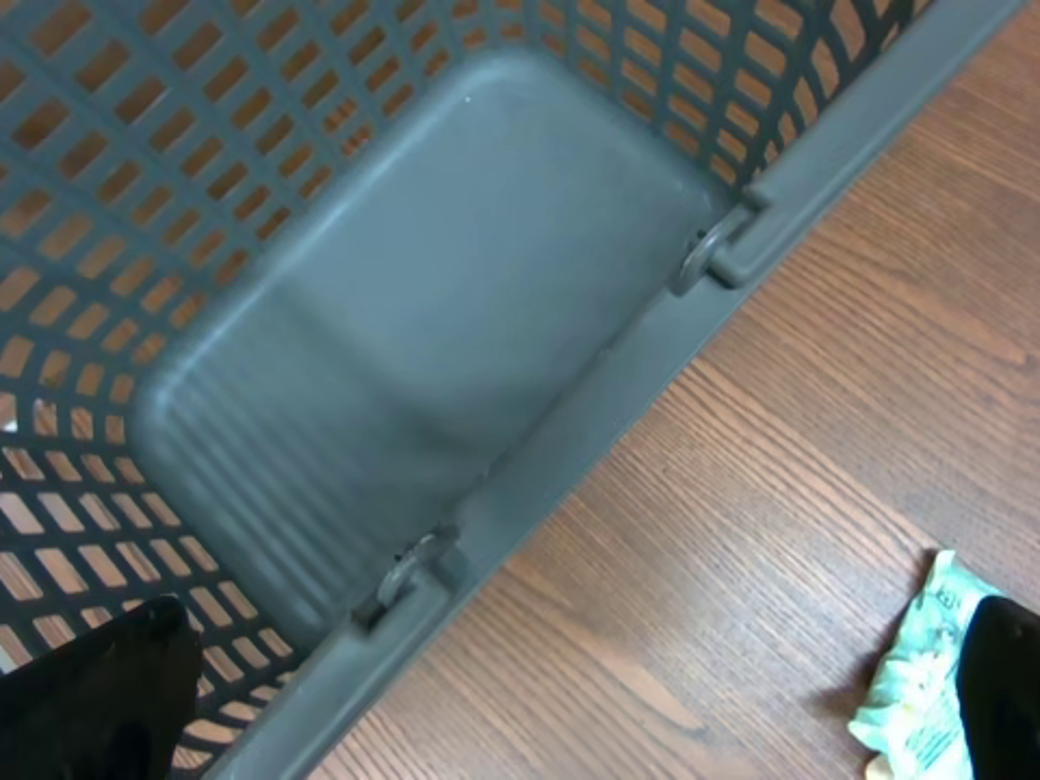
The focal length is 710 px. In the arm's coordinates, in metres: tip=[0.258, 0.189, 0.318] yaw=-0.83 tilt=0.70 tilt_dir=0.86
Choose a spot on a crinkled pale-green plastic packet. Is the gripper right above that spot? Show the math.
Crinkled pale-green plastic packet: pixel (904, 724)
Where the gripper would land: (599, 583)
Offset right in the image ≈ 0.150 m
Offset up in the image ≈ -0.065 m
Image right, in the arm's axes = (cos(yaw), sin(yaw)) = (cos(-0.83), sin(-0.83)) = (0.675, -0.738)
Image up, in the arm's axes = (-sin(yaw), cos(yaw)) = (0.738, 0.675)
Move = offset right × image right + offset up × image up = 0.150 × (0.675, -0.738) + (-0.065) × (0.738, 0.675) = (0.053, -0.155) m
Goal = tip + move = (0.258, 0.189) + (0.053, -0.155) = (0.311, 0.034) m
Length of the move = √(0.053² + (-0.155)²) = 0.164 m
Lined up (within 0.02 m)? 0.164 ≥ 0.02, so no
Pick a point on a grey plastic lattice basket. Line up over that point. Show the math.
Grey plastic lattice basket: pixel (293, 274)
Where the gripper would land: (599, 583)
Offset right in the image ≈ -0.192 m
Offset up in the image ≈ 0.189 m
Image right, in the arm's axes = (cos(yaw), sin(yaw)) = (cos(-0.83), sin(-0.83)) = (0.675, -0.738)
Image up, in the arm's axes = (-sin(yaw), cos(yaw)) = (0.738, 0.675)
Move = offset right × image right + offset up × image up = -0.192 × (0.675, -0.738) + 0.189 × (0.738, 0.675) = (0.010, 0.269) m
Goal = tip + move = (0.258, 0.189) + (0.010, 0.269) = (0.268, 0.458) m
Length of the move = √(0.010² + 0.269²) = 0.269 m
Lined up before the move (within 0.02 m)? 0.269 ≥ 0.02, so no
